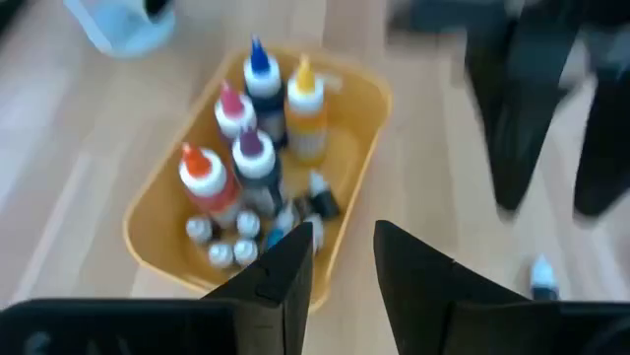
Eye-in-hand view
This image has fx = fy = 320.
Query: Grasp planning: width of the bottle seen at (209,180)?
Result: 33 mm
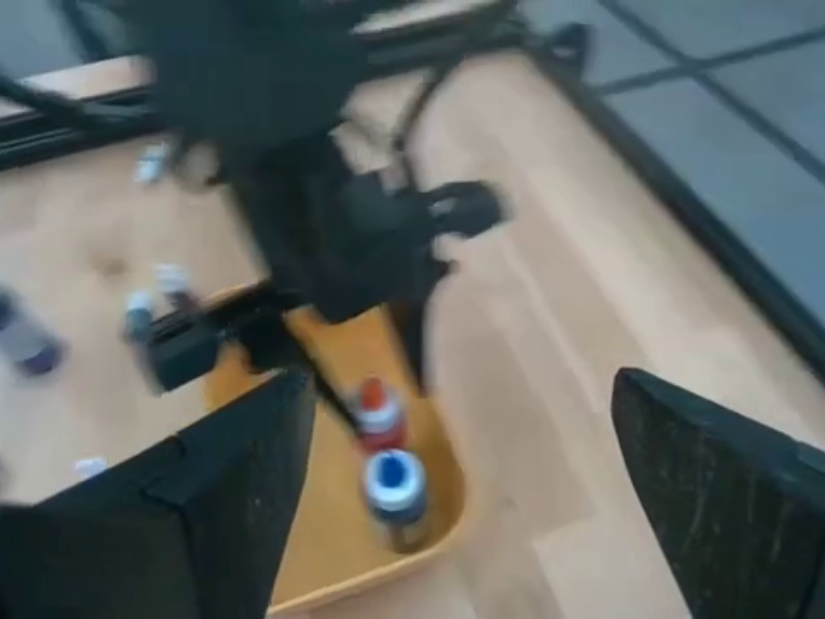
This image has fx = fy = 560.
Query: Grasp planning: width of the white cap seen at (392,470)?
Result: 29 mm
